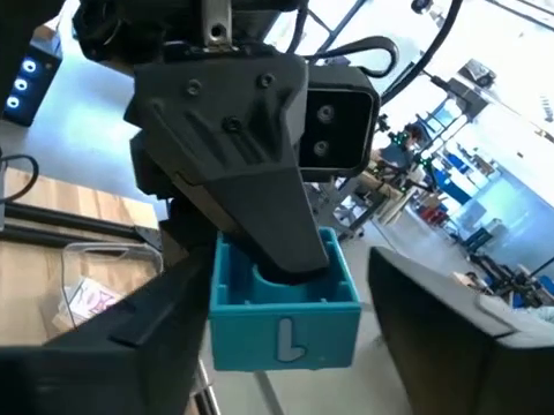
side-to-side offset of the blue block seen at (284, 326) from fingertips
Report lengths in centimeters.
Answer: Left: 0.5 cm
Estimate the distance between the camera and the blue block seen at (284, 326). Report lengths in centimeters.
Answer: 8.1 cm
